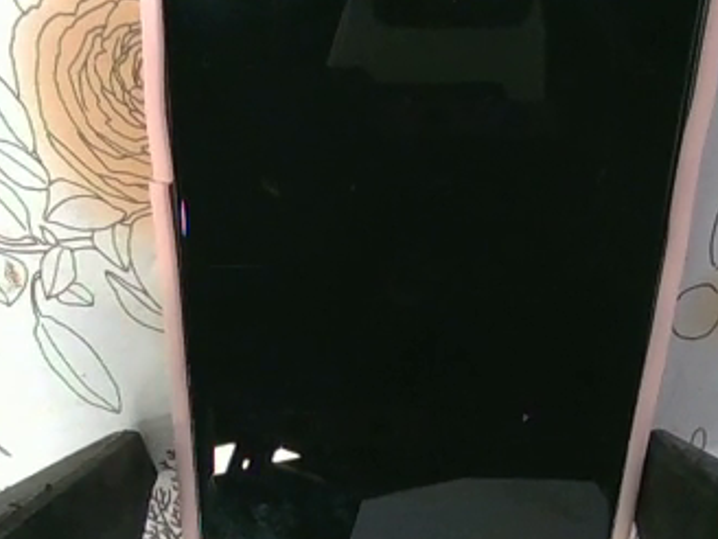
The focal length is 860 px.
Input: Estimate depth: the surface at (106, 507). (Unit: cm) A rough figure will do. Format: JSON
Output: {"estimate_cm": 13}
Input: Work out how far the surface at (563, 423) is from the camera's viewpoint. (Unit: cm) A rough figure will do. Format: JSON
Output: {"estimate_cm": 13}
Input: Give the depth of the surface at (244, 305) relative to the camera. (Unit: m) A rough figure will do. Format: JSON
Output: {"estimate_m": 0.13}
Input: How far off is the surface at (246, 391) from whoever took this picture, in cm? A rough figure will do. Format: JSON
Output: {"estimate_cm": 13}
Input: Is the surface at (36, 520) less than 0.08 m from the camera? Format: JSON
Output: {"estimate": false}
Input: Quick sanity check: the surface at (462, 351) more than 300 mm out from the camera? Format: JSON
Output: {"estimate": false}
